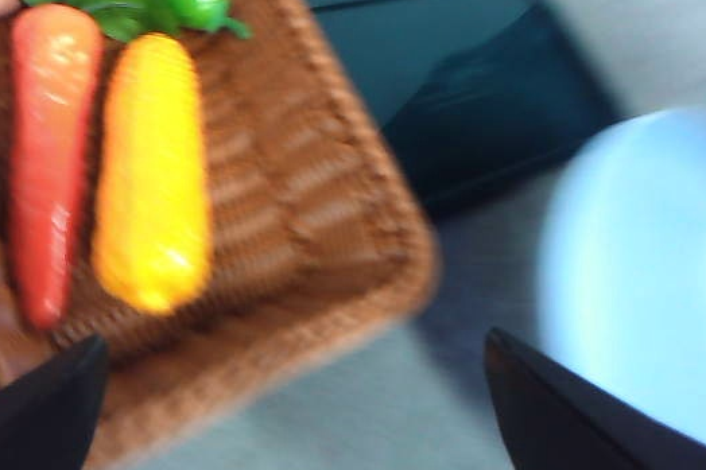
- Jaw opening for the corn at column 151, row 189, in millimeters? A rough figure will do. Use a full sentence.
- Side to side, the width of the corn at column 151, row 189 is about 46 mm.
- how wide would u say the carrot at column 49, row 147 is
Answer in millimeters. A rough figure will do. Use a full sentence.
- A gripper closing on the carrot at column 49, row 147 needs an opening of about 33 mm.
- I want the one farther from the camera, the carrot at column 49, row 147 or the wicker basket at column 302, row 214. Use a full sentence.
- When the carrot at column 49, row 147 and the wicker basket at column 302, row 214 are compared by camera distance, the farther is the wicker basket.
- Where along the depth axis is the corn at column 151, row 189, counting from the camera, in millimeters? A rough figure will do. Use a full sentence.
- The corn at column 151, row 189 lies at roughly 258 mm from the camera.
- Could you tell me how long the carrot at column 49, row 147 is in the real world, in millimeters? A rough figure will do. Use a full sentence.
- At its longest, the carrot at column 49, row 147 measures roughly 141 mm.
